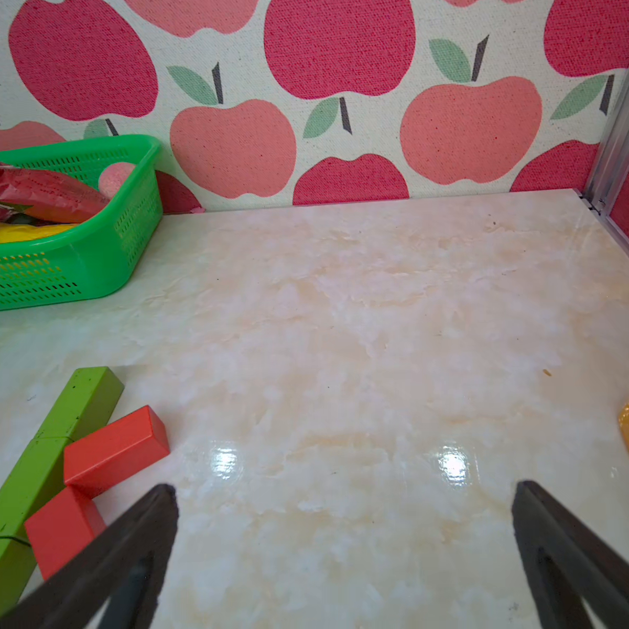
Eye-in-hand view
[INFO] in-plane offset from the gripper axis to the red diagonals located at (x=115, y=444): 7 inches to the left, then 4 inches down.
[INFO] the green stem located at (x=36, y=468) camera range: 10 inches.
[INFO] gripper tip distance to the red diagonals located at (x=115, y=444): 9 inches.
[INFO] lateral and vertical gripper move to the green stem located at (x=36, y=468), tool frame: 9 inches to the left, then 5 inches down.
